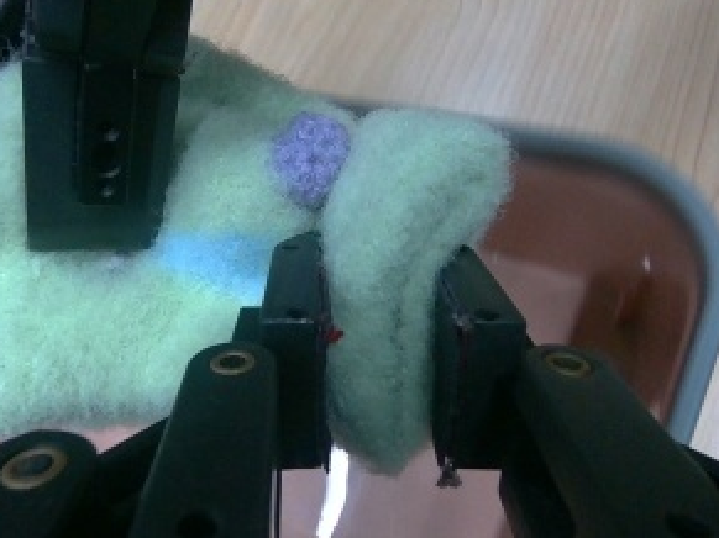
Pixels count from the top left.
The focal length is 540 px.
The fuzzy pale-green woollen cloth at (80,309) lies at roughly 10 centimetres from the camera.
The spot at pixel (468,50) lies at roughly 27 centimetres from the camera.
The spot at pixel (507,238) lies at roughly 22 centimetres from the camera.
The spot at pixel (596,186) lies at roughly 21 centimetres from the camera.
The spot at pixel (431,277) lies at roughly 9 centimetres from the camera.
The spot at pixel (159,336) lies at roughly 9 centimetres from the camera.
